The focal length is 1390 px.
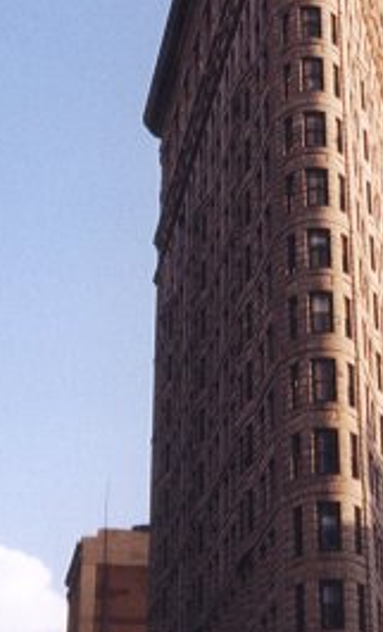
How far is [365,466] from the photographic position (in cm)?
7237

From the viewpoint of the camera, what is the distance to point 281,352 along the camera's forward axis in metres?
75.4

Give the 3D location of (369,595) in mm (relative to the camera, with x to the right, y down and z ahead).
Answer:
(8766, 13669, 69112)

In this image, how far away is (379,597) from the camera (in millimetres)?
71817

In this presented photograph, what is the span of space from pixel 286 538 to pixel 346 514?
336 cm

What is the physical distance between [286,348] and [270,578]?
12042mm

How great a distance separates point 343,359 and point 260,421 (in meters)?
8.34

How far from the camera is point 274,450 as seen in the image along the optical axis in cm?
7494

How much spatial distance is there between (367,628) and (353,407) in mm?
11457

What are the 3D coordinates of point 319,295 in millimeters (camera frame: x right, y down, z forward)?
(6975, -1075, 75513)

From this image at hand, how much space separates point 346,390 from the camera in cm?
7329

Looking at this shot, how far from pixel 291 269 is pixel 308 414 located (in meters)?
8.73

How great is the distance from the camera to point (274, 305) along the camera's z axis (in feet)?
256

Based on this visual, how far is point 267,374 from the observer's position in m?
78.5

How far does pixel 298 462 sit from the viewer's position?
72.3 metres

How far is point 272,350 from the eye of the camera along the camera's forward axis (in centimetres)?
7763

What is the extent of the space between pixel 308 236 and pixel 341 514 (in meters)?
16.1

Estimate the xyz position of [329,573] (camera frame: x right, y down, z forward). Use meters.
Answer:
(6.73, 12.51, 68.58)
